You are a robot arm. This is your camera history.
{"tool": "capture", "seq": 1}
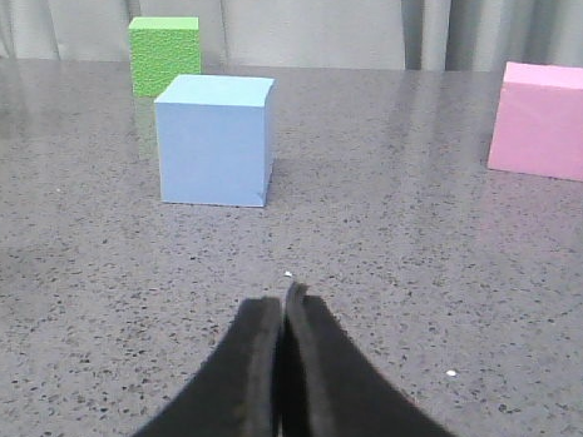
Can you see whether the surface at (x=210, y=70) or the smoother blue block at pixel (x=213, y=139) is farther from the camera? surface at (x=210, y=70)
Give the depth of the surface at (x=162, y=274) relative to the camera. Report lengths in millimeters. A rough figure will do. 287
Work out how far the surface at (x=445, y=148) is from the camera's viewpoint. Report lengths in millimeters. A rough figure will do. 448
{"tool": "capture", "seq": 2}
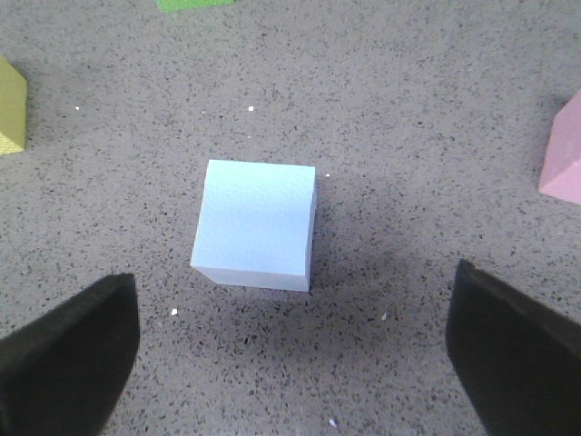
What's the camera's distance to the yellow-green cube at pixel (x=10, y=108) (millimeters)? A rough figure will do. 322
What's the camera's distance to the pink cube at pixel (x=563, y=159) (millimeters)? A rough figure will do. 267
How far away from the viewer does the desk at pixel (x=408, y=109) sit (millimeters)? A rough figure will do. 322
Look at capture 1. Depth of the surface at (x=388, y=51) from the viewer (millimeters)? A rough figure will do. 664
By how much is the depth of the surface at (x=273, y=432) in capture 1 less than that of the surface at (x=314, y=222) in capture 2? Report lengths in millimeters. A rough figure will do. 213
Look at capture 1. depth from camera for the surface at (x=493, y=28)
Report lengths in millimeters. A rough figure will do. 665
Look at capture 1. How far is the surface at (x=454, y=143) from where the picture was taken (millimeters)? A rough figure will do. 460
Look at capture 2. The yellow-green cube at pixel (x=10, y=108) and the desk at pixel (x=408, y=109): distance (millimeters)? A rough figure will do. 287
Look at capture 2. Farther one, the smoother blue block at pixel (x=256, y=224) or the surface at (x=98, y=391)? smoother blue block at pixel (x=256, y=224)
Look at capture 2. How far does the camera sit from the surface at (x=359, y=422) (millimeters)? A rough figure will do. 253
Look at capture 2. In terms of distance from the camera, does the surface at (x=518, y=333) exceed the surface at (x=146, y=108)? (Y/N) N
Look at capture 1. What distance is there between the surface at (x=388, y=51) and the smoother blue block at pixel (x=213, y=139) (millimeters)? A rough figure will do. 386
